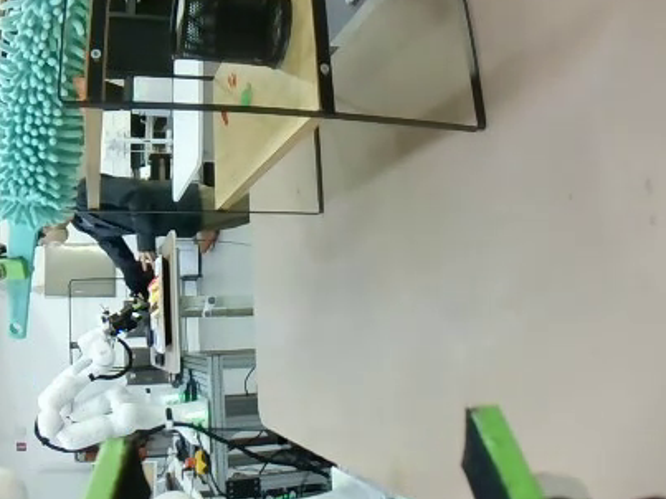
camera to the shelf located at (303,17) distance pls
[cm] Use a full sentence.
The distance between the lens and the shelf located at (303,17) is 48.7 cm.
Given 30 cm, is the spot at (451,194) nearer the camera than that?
no
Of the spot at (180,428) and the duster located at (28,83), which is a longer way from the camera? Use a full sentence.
In this photo, of the spot at (180,428) and the duster located at (28,83), the more distant one is the spot at (180,428).
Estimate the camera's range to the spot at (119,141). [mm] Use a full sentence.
From the lens, the spot at (119,141) is about 4883 mm away.
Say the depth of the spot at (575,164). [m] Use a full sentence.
Measured from the camera, the spot at (575,164) is 0.422 m away.
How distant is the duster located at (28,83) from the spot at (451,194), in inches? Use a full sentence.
Going straight from the spot at (451,194) to the duster located at (28,83) covers 16.4 in.
